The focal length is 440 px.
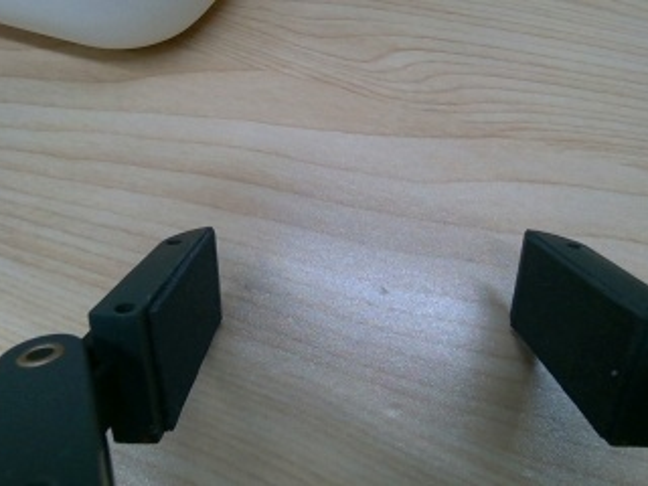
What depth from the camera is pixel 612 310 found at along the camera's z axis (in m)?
0.071

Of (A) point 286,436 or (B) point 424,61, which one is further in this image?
(B) point 424,61

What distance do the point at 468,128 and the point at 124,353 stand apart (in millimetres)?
143

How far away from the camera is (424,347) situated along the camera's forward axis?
0.130 m

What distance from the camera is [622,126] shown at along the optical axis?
0.530 ft

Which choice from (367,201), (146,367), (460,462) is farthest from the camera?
(367,201)

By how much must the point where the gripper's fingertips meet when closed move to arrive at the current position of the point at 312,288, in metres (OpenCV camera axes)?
(-0.014, 0.006, 0.028)

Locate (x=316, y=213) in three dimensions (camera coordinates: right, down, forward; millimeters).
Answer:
(-2, -10, 150)

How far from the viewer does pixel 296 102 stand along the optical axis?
0.563 feet

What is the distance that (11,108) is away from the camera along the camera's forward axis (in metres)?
0.178

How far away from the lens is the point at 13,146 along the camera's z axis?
0.558 feet

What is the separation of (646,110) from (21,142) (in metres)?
0.241

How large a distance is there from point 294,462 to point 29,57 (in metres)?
0.194

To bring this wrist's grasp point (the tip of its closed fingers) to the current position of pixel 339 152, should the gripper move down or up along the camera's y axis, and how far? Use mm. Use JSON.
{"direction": "up", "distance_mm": 42}

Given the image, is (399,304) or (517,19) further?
(517,19)

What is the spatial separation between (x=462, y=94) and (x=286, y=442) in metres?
0.139

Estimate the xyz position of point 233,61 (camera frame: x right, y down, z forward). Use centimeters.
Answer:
(-3.7, -7.5, 18.1)

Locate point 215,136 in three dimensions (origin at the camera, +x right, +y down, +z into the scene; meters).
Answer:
(-0.041, -0.040, 0.165)

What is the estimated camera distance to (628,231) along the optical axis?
0.467 feet

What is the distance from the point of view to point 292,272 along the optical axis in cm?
14.3

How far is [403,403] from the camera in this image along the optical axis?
4.83 inches

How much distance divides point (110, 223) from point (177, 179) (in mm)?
27

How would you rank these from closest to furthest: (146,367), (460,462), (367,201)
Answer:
(146,367)
(460,462)
(367,201)

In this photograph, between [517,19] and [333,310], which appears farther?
[517,19]

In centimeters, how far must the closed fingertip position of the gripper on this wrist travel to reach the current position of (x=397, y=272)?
3.1

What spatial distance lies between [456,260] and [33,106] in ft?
0.572

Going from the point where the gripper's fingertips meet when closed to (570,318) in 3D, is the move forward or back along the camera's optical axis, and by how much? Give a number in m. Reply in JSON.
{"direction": "back", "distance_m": 0.032}
